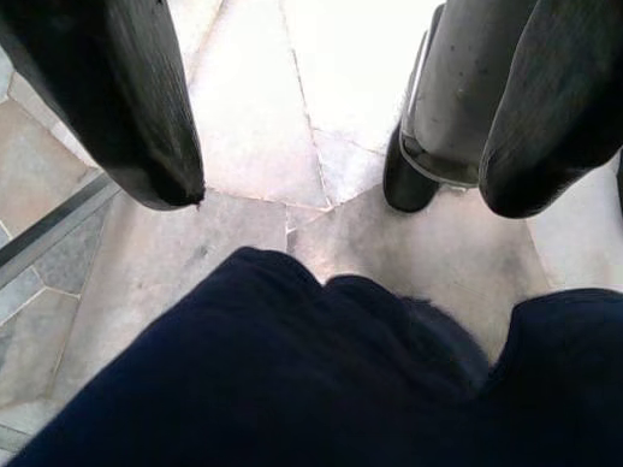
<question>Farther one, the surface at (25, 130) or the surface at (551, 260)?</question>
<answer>The surface at (25, 130).</answer>
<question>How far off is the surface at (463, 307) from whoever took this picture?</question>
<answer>Around 0.561 meters.</answer>
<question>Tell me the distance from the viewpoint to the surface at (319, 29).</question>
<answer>The surface at (319, 29) sits about 0.606 meters away.</answer>
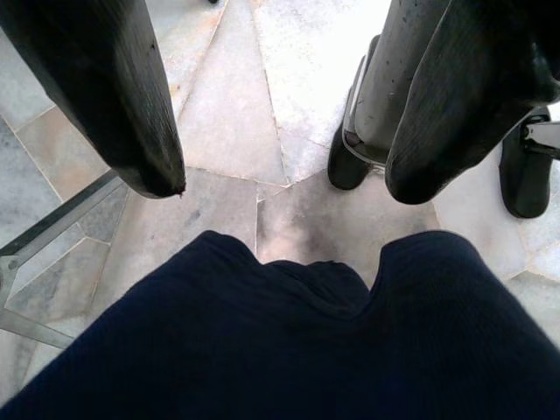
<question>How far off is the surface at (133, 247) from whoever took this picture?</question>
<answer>Around 0.622 meters.</answer>
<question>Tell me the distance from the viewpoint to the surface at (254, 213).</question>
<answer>The surface at (254, 213) sits about 0.604 meters away.</answer>
